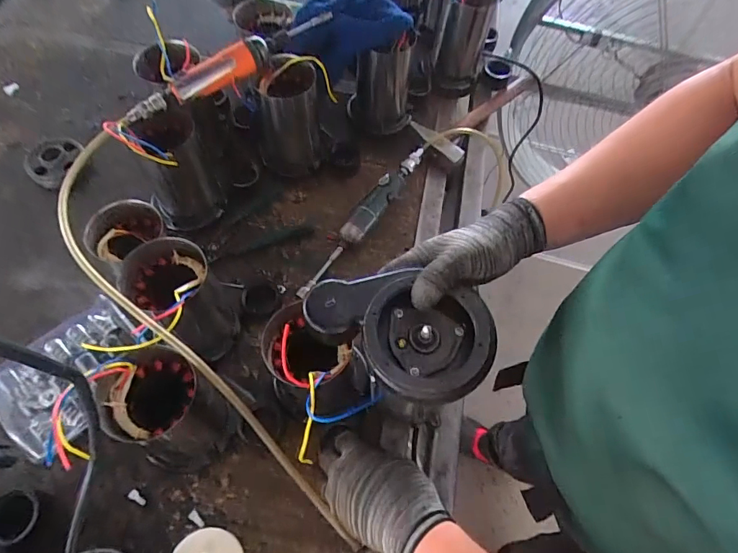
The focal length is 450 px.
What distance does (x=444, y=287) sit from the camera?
39.2 cm

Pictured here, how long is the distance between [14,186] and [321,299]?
2.072 feet

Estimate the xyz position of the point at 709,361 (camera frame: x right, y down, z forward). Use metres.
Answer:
(0.201, 0.050, 0.266)

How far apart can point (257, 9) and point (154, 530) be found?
2.433ft

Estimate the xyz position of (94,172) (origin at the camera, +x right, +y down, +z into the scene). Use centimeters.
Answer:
(-46.2, -17.6, 75.4)

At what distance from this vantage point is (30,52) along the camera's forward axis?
0.88 metres

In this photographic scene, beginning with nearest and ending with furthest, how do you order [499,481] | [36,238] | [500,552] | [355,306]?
[355,306] < [36,238] < [500,552] < [499,481]

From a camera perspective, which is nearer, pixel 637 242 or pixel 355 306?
pixel 637 242

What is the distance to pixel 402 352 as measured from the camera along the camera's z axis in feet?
1.32

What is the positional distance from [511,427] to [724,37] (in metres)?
1.05

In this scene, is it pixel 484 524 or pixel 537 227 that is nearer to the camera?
pixel 537 227

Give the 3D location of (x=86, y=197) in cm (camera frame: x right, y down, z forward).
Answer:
(-47.3, -13.3, 75.0)

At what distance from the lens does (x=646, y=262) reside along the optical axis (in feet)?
1.05

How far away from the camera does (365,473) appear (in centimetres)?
46.0

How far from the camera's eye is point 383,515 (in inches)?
17.25

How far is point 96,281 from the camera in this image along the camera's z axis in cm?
45.3

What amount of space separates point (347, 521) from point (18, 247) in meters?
0.62

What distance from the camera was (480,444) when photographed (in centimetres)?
127.2

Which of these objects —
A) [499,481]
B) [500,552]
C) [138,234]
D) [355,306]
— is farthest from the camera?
[499,481]

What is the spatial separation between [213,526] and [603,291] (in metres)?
0.49

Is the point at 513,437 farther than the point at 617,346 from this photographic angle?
Yes

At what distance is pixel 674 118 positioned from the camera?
0.41 meters

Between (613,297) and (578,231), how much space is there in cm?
11.0
